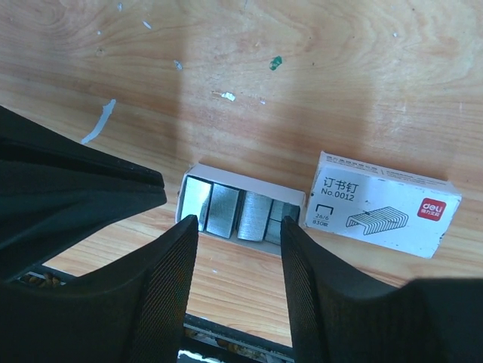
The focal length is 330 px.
depth order the small white labelled box vs the staples - farther: the staples
true width of the staples: 1.3 cm
range to the open white tray: 15.2 cm
